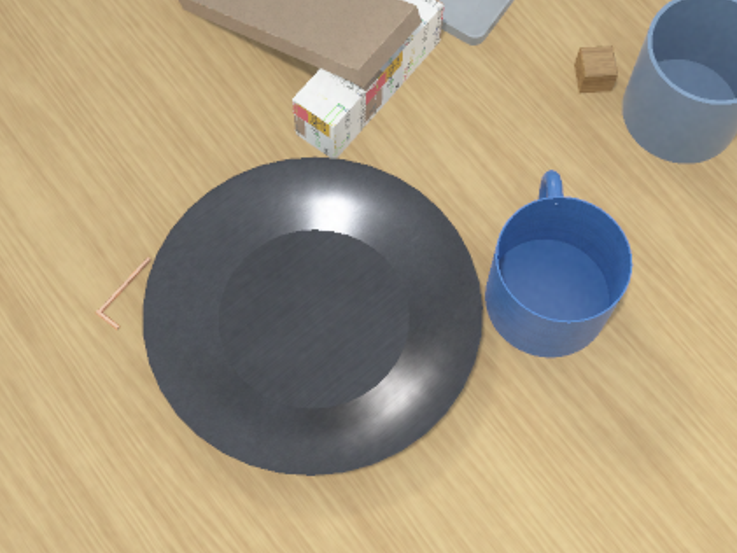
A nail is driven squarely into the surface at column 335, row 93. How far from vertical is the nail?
approx. 0 deg

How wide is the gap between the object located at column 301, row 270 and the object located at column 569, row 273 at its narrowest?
approx. 0.5 cm

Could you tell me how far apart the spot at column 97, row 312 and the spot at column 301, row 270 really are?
approx. 13.4 cm

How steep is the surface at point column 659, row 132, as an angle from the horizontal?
approx. 89 deg

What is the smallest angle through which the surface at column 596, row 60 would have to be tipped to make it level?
approx. 0 deg

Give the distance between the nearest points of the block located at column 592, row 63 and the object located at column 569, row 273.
approx. 9.1 cm

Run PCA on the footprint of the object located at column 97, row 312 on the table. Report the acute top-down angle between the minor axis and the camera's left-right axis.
approx. 36 deg

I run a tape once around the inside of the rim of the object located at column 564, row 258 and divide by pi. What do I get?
approx. 8.1 cm

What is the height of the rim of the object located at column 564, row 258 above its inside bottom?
approx. 6.2 cm

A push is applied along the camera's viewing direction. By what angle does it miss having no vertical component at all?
approx. 68 deg

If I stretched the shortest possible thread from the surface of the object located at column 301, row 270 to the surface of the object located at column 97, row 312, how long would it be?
approx. 1.9 cm

